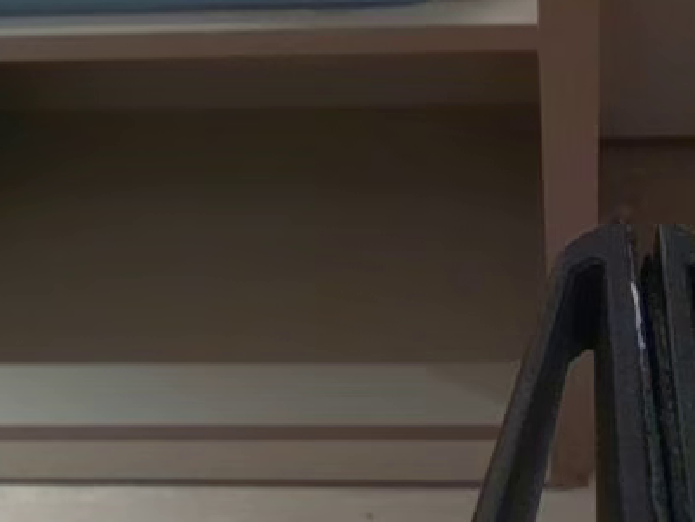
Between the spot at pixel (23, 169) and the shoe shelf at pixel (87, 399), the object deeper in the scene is the spot at pixel (23, 169).
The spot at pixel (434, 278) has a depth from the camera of 1044 mm.
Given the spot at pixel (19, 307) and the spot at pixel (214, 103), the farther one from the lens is the spot at pixel (214, 103).
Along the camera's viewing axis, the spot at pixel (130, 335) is 1049 mm out.
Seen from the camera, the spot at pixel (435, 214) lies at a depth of 1117 mm.
